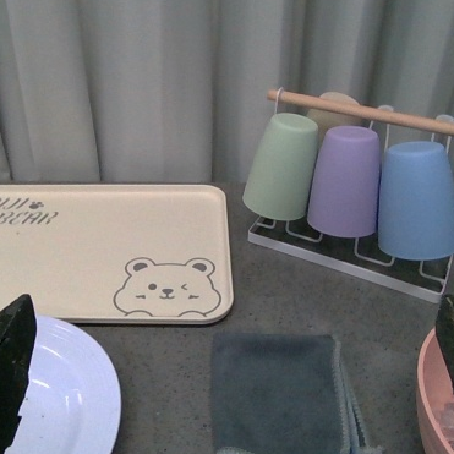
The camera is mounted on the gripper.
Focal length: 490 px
**Up or down, in the image from the gripper's camera, to point the fingers at the grey cloth located at (x=285, y=411)?**
down

**Find the left/right offset of the grey cloth located at (x=285, y=411) relative to the tips of the gripper.**
right: 73 millimeters

**Would the gripper still be short of the grey cloth located at (x=285, y=411) after advancing 90 millimeters in the direction it points? Return a boolean.**
true

